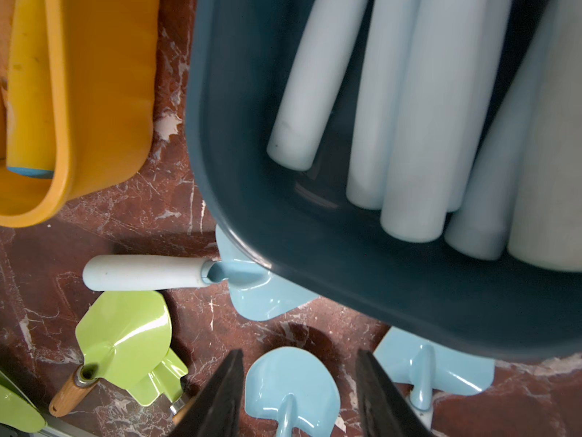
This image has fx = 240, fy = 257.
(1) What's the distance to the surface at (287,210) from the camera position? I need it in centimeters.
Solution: 13 cm or so.
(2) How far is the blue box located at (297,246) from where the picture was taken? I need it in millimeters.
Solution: About 107 mm from the camera.
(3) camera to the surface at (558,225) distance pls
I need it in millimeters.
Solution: 81 mm or so.
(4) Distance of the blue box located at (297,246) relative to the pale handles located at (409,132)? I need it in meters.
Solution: roughly 0.06 m
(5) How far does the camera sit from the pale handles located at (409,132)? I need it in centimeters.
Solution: The depth is 10 cm.
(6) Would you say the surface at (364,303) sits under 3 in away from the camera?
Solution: No
